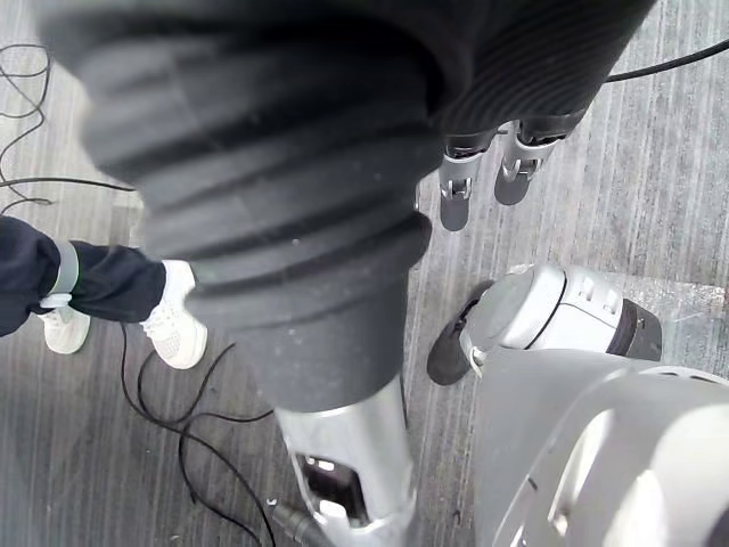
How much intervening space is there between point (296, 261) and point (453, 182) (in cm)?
14.2

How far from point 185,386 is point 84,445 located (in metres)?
0.335

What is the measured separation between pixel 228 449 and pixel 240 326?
0.751 meters

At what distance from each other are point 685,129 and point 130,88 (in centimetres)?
71.2

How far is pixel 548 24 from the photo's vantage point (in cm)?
6.7

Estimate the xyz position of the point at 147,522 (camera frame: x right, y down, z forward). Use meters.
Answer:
(-0.456, 0.518, 0.761)

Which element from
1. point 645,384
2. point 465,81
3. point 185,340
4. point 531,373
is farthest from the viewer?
point 185,340

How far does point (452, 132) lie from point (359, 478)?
0.334ft

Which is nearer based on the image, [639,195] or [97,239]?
[639,195]

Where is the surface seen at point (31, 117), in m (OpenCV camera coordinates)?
(-0.868, -0.458, 0.916)

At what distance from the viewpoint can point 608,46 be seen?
7.9 centimetres

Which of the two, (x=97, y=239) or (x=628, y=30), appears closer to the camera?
(x=628, y=30)

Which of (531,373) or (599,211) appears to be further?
(599,211)

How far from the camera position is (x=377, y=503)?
7.9 cm

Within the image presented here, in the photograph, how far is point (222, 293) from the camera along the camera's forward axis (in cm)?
6.0

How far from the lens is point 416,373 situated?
59.7cm

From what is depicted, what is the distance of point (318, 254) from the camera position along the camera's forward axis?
0.183 feet

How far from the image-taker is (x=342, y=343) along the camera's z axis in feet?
0.209

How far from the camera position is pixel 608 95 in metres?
0.522

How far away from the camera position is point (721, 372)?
1.585 feet

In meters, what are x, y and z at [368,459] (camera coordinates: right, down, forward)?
(0.003, 0.037, 0.075)

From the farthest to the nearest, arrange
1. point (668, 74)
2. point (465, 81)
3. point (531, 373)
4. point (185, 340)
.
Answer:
point (185, 340), point (668, 74), point (531, 373), point (465, 81)

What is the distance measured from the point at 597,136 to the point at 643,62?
12.3 centimetres
